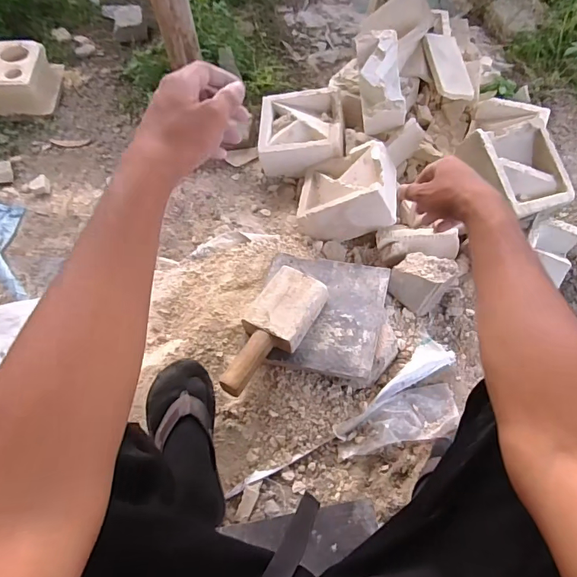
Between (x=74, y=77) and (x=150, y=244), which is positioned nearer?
(x=150, y=244)

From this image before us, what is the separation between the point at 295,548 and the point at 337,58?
4.676 ft

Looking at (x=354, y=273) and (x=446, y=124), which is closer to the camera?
(x=354, y=273)

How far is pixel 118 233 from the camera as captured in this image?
12.19 inches

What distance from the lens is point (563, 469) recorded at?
23.0cm

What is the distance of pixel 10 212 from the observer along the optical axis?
1144mm

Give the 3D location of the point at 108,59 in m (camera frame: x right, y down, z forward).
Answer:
(-0.583, -0.759, 1.552)

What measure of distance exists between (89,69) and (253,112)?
644 mm

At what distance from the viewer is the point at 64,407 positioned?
24.4 centimetres

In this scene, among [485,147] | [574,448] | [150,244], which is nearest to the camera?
[574,448]

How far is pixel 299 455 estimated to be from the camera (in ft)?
2.411

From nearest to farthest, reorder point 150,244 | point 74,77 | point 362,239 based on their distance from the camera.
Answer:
1. point 150,244
2. point 362,239
3. point 74,77

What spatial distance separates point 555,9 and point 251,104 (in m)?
1.029

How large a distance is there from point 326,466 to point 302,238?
496 mm

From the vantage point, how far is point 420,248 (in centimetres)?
87.1

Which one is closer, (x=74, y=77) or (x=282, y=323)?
(x=282, y=323)

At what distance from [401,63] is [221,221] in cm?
64.7

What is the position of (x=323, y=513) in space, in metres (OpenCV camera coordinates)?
(0.053, 0.315, 0.577)

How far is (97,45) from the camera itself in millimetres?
1602

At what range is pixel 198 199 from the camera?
3.639 feet

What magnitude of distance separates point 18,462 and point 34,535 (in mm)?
35

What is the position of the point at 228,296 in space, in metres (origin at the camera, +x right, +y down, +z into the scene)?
(-0.111, 0.020, 0.861)

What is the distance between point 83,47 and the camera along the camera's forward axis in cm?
158.4
